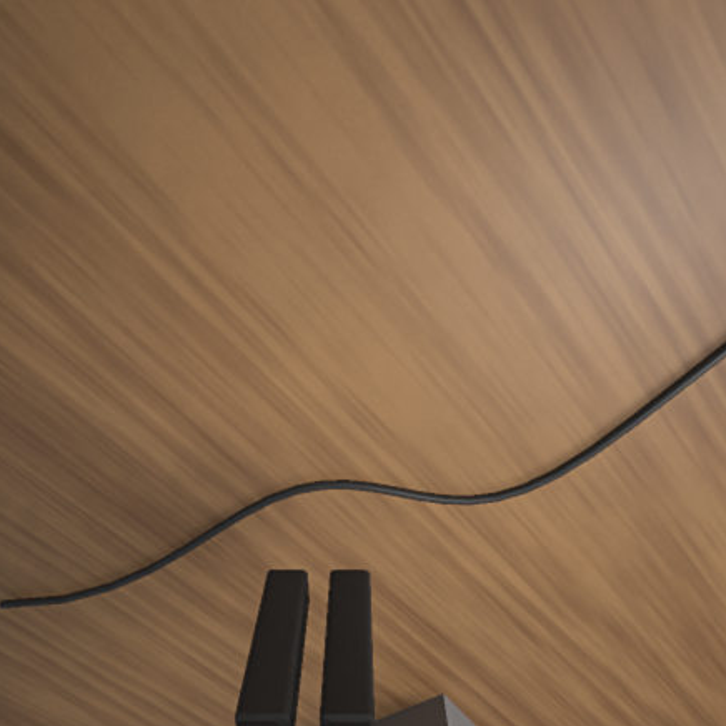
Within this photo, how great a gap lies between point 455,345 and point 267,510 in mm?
92

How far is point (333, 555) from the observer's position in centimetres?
17.7

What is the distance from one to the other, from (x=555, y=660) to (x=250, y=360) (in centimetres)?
18.7

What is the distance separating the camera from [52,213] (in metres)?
0.133

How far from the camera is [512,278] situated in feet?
0.452

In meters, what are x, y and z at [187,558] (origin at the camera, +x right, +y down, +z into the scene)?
(-0.071, 0.079, 0.178)

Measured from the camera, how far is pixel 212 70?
0.120 m

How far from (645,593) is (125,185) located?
0.234 metres

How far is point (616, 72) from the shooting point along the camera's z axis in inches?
4.72

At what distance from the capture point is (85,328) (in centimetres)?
14.5

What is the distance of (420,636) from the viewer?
0.633 feet

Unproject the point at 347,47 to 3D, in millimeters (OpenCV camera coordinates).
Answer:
(-4, -76, 118)

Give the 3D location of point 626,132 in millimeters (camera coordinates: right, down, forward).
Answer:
(67, -58, 124)

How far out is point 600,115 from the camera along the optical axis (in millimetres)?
123

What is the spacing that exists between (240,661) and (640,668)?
180mm

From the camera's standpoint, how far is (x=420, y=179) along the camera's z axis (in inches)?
5.06
